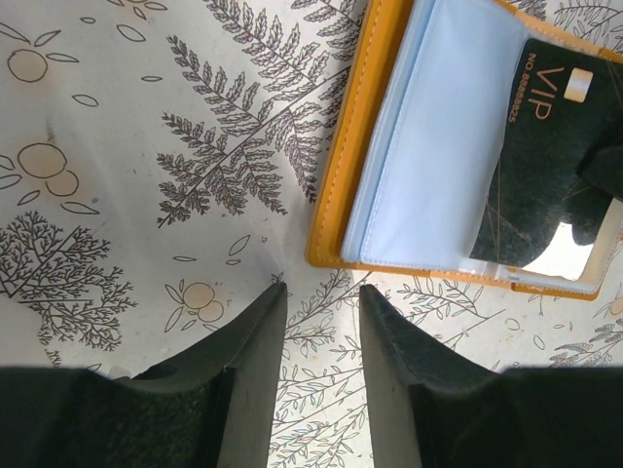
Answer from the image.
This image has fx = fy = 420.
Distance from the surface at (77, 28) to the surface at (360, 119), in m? 0.081
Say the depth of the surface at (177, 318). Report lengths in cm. 14.3
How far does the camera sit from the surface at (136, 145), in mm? 123
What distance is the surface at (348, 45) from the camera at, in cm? 13.4
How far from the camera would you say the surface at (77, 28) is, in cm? 11.1
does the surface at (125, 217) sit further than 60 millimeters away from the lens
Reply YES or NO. YES.
